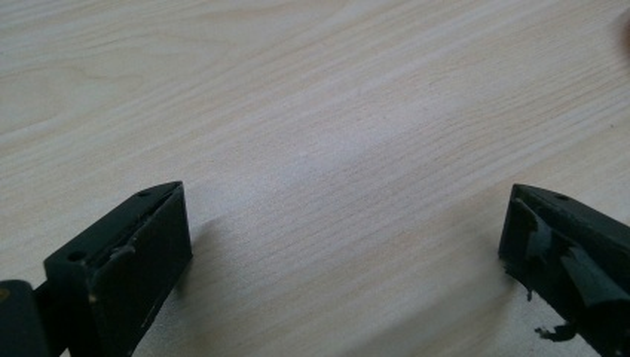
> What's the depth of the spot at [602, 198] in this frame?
Looking through the camera, the spot at [602, 198] is about 10.4 centimeters away.
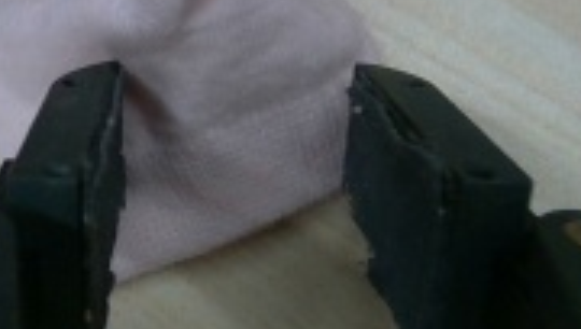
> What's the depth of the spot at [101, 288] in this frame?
Looking through the camera, the spot at [101, 288] is about 7.8 centimeters away.
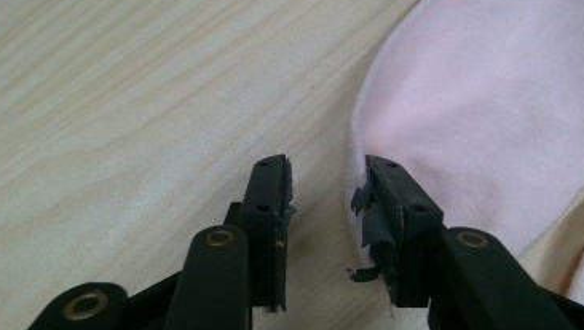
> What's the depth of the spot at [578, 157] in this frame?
Looking through the camera, the spot at [578, 157] is about 11.6 centimeters away.
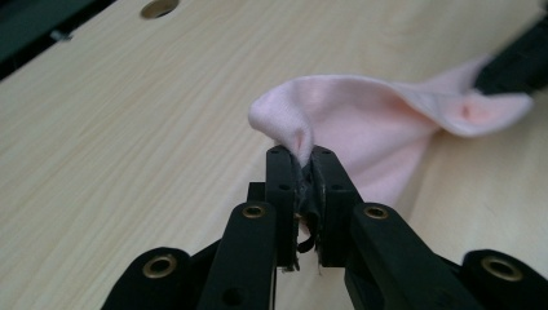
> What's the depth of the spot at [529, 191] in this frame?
Looking through the camera, the spot at [529, 191] is about 14.0 centimeters away.
